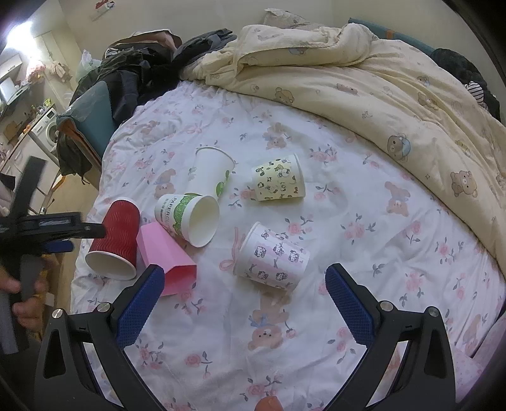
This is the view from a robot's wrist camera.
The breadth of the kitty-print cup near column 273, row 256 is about 3 inches.
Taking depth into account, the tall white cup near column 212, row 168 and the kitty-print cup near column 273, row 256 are 6 inches apart.
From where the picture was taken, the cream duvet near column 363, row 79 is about 14 inches away.
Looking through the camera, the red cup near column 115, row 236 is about 9 inches away.
